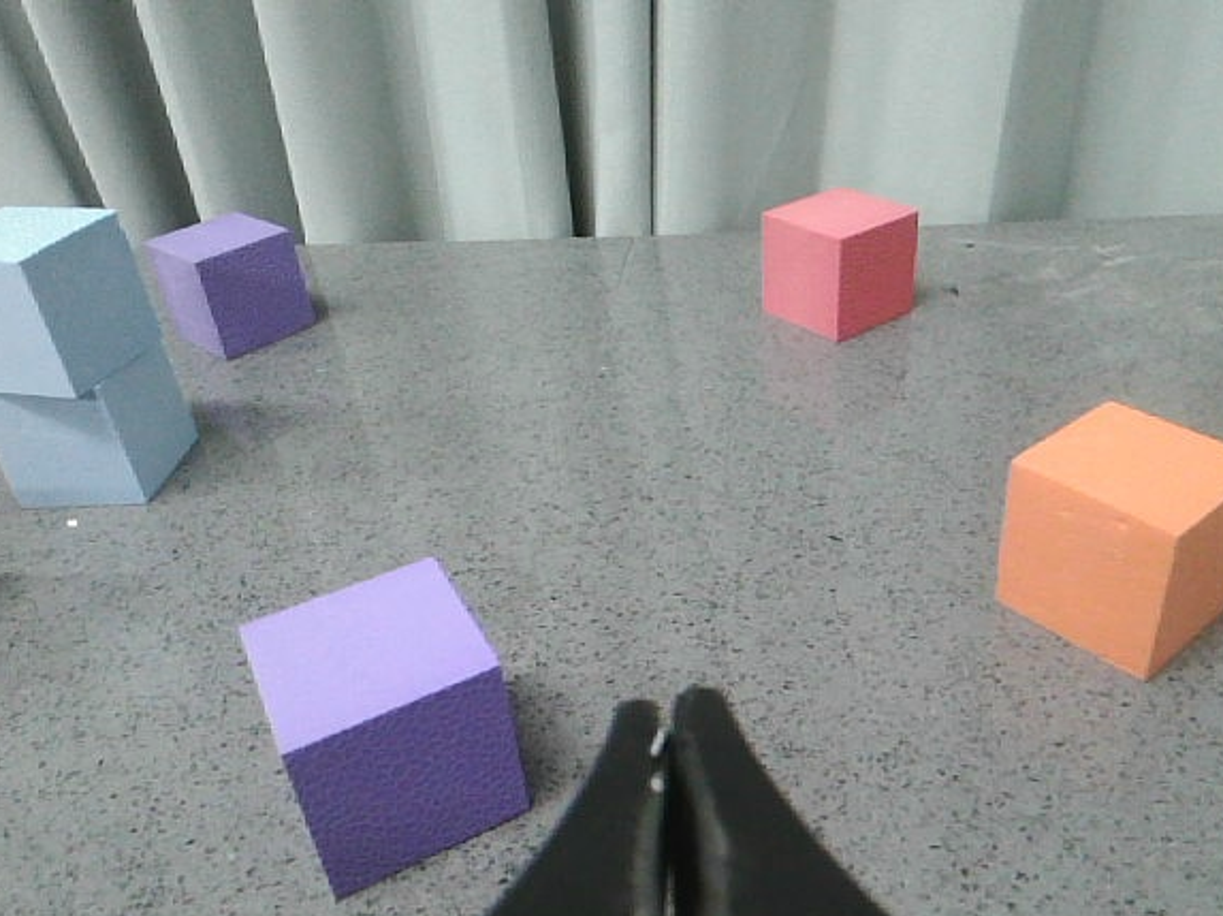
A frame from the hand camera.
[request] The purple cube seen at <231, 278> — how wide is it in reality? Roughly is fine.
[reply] approx. 8 cm
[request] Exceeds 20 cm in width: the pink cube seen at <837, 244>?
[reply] no
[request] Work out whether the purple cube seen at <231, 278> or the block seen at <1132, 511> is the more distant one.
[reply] the purple cube
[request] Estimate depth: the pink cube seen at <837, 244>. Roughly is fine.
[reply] approx. 55 cm
